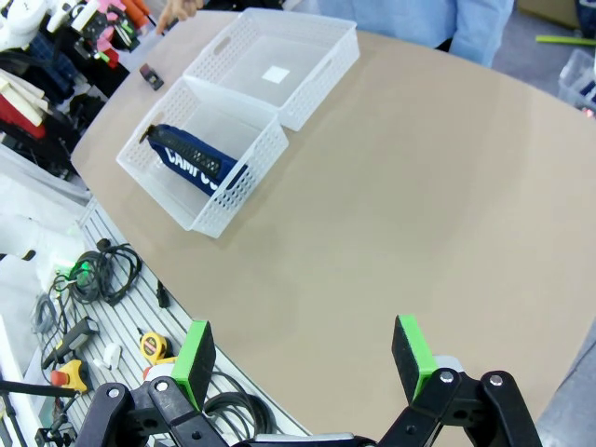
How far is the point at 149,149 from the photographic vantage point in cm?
63.3

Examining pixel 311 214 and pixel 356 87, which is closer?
pixel 311 214

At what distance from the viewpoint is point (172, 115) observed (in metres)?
0.63

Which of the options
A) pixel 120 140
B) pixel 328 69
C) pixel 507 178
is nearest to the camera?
pixel 507 178

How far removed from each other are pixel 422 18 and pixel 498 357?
0.56m

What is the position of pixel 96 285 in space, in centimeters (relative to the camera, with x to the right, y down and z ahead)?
(-52.5, 14.4, 76.6)

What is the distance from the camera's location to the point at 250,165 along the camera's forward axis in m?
0.48

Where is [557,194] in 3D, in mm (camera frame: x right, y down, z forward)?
(344, -48, 356)

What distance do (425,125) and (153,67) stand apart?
76.6cm

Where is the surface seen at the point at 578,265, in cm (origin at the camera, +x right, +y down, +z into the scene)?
(35.0, 4.5, 31.7)

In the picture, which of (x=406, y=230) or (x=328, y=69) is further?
(x=328, y=69)

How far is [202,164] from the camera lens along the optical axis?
0.48 m

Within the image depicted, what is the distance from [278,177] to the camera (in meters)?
0.52

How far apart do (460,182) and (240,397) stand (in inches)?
19.64

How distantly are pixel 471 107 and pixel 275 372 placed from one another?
0.47 m

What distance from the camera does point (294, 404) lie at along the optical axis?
15.48 inches

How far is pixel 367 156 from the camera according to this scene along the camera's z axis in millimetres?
478

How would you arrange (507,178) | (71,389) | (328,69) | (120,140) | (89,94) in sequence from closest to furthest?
(507,178)
(328,69)
(71,389)
(120,140)
(89,94)

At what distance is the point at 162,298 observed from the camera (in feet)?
2.25

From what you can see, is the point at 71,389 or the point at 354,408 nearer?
the point at 354,408

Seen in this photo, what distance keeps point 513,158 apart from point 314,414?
42.9cm

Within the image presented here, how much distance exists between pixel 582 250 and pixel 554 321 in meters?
0.10

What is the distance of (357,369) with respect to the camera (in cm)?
38.3
